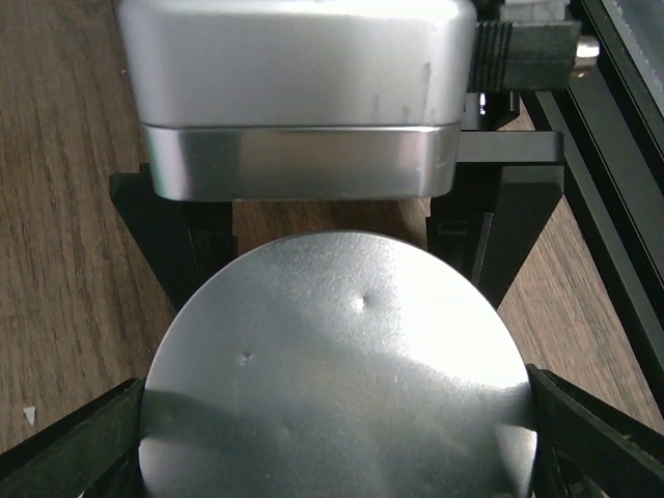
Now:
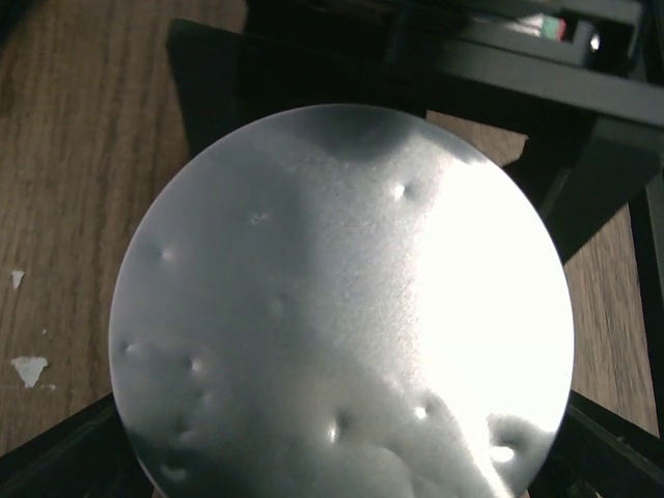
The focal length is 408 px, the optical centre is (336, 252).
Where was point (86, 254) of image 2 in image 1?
[92, 369]
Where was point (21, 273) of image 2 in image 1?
[32, 408]
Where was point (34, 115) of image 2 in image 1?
out of view
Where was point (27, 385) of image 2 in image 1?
out of view
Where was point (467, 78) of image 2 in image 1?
moved
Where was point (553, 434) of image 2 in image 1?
on the gripper
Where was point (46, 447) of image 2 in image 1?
on the gripper
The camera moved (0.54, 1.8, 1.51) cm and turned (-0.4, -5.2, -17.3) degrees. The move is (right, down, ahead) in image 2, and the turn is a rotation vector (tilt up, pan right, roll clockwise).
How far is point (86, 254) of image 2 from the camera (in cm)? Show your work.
Same point in image 1: (92, 369)
Lens distortion: small
Corrected for the turn = (92, 369) rotated by (0.4, 5.2, 17.3) degrees = (118, 292)
Shift in y = 292 − 254 = 38 px
Pixels from centre = 292 − 252 = 40 px
Depth = (focal length × move down − pixels from centre × move ahead) / shift = (408 × 1.8 − 40 × 1.51) / 38 = (734.4 − 60.4) / 38 = 674 / 38 = 17.7 cm
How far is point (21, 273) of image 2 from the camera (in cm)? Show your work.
Same point in image 1: (32, 408)
Lens distortion: small
Corrected for the turn = (32, 408) rotated by (0.4, 5.2, 17.3) degrees = (57, 309)
Shift in x = 57 − 21 = 36 px
Pixels from centre = 57 − 336 = -279 px
Depth = (focal length × move right − pixels from centre × move ahead) / shift = (408 × 0.54 − (-279) × 1.51) / 36 = (220.32 − (-421.29)) / 36 = 641.61 / 36 = 17.8 cm
